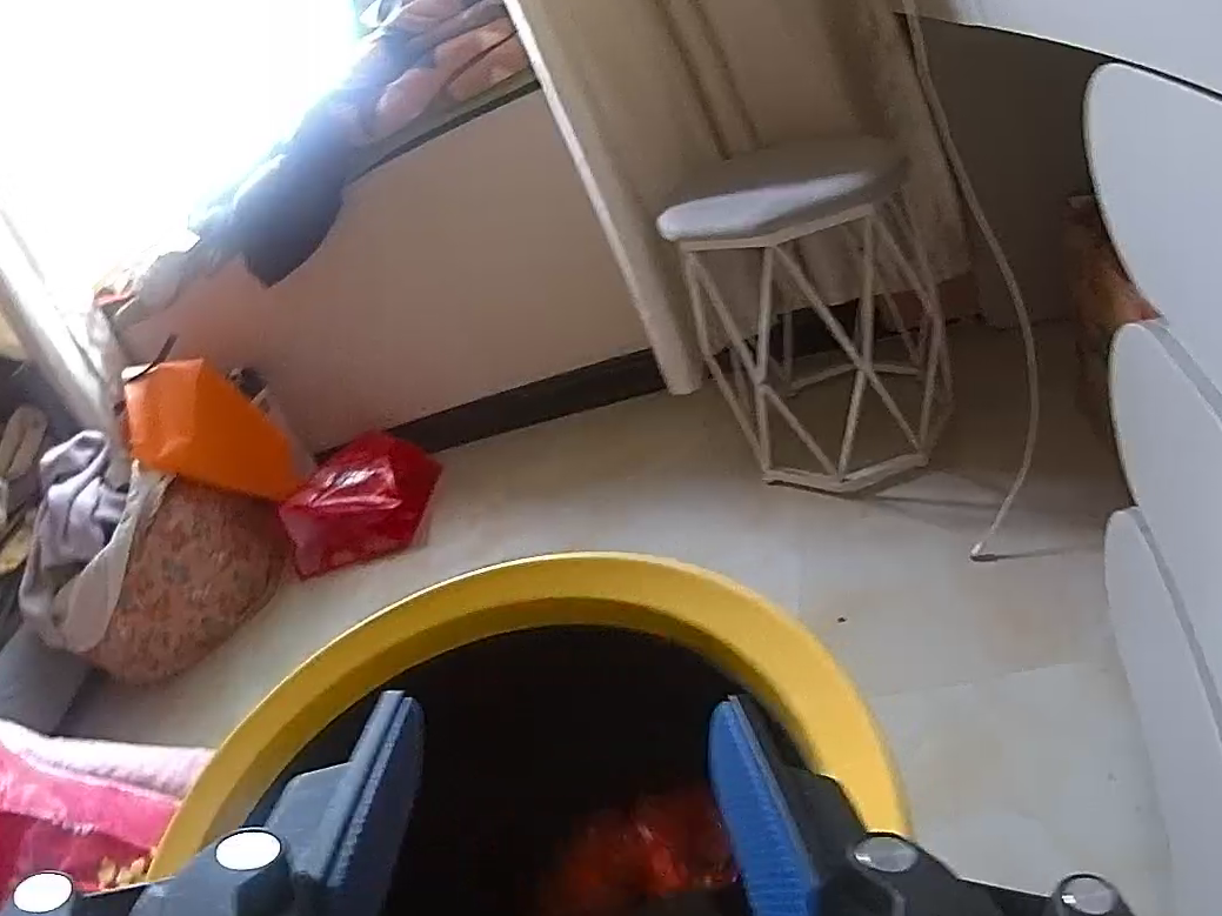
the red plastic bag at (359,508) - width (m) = 0.36
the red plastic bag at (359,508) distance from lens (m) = 1.43
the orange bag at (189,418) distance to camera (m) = 1.36
